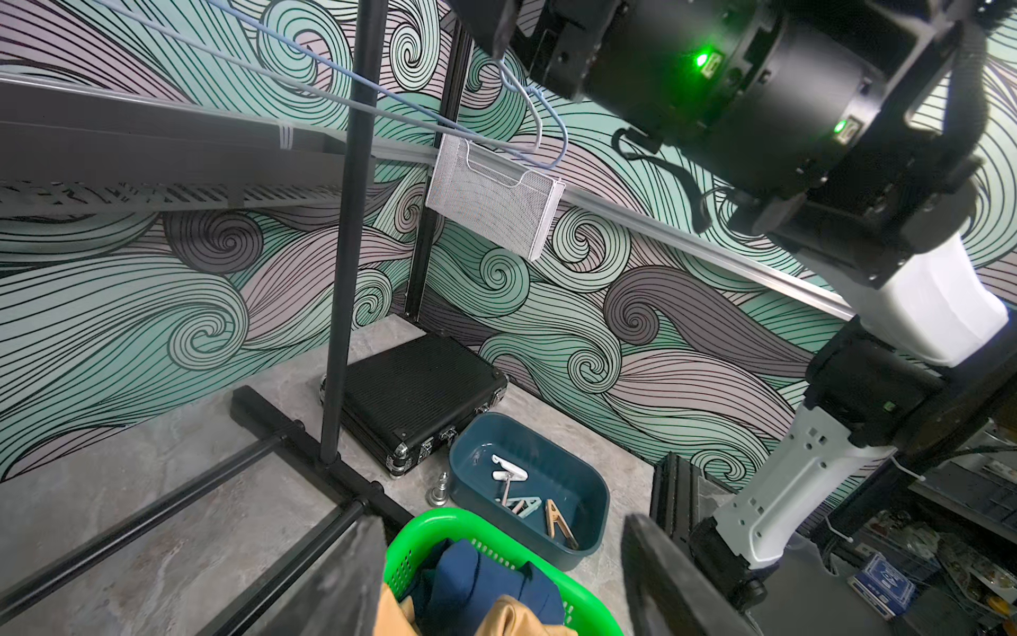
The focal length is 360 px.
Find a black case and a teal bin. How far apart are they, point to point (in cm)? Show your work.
Black case: pixel (418, 389), depth: about 63.1 cm
Teal bin: pixel (563, 480), depth: about 61.4 cm
Difference in the image plane: about 29.1 cm
Depth difference = 63.1 - 61.4 = 1.7 cm
Distance = sqrt(difference in the image plane^2 + depth difference^2) = sqrt(29.1^2 + 1.7^2) = 29.1 cm
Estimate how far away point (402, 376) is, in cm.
64.9
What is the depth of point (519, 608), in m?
0.28
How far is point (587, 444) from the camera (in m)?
0.74
